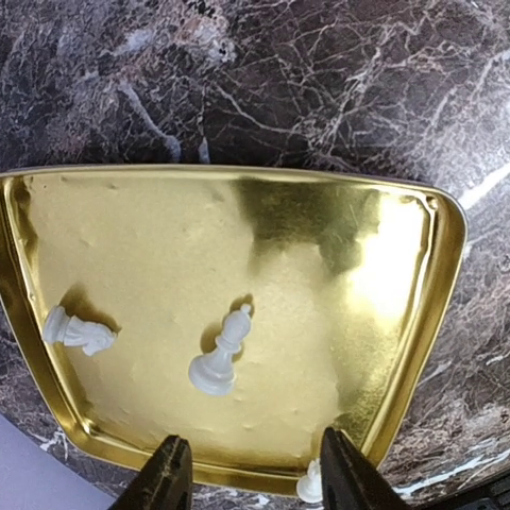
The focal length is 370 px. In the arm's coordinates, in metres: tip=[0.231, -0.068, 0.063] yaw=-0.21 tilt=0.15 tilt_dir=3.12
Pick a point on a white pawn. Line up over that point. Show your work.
White pawn: pixel (210, 371)
Going straight down, the gripper lands at: (275, 337)
Error right in the image ≈ -0.023 m
Error up in the image ≈ -0.008 m
Image right, in the arm's axes = (cos(yaw), sin(yaw)) = (cos(-0.21), sin(-0.21)) = (0.978, -0.208)
Image up, in the arm's axes = (-sin(yaw), cos(yaw)) = (0.208, 0.978)
Move = error right * image right + error up * image up = -0.023 * (0.978, -0.208) + (-0.008) * (0.208, 0.978) = (-0.024, -0.003) m
New position = tip + move = (0.231, -0.068) + (-0.024, -0.003) = (0.207, -0.071) m
Distance to move = sqrt((-0.024)^2 + (-0.003)^2) = 0.024 m
Lined up already (within 0.02 m)? 0.024 >= 0.02, so no
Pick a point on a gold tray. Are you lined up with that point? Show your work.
Gold tray: pixel (343, 260)
Going straight down, the gripper lands at: (275, 337)
Error right in the image ≈ 0.023 m
Error up in the image ≈ 0.035 m
Image right, in the arm's axes = (cos(yaw), sin(yaw)) = (cos(-0.21), sin(-0.21)) = (0.978, -0.208)
Image up, in the arm's axes = (-sin(yaw), cos(yaw)) = (0.208, 0.978)
Move = error right * image right + error up * image up = 0.023 * (0.978, -0.208) + 0.035 * (0.208, 0.978) = (0.030, 0.029) m
New position = tip + move = (0.231, -0.068) + (0.030, 0.029) = (0.261, -0.039) m
Distance to move = sqrt(0.030^2 + 0.029^2) = 0.042 m
Lined up (within 0.02 m)? 0.042 >= 0.02, so no
